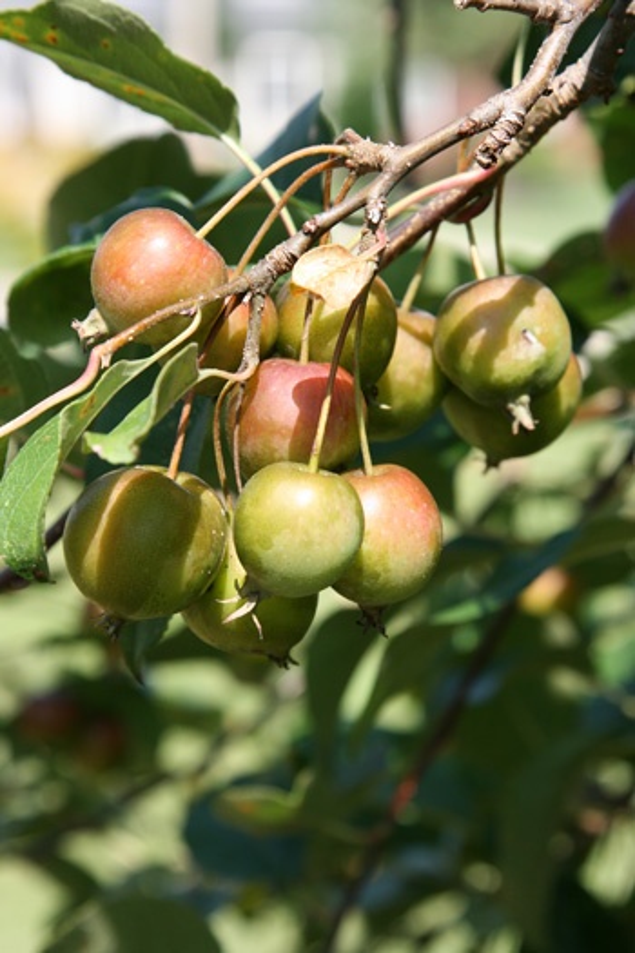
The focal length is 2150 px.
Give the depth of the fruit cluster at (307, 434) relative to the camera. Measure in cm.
45.5
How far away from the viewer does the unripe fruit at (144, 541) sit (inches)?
17.3
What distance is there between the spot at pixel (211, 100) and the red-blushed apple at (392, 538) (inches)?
6.5
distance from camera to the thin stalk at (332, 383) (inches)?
17.8
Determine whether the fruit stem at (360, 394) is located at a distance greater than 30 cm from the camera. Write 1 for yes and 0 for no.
1
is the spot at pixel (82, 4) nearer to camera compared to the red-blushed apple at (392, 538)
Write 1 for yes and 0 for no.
0
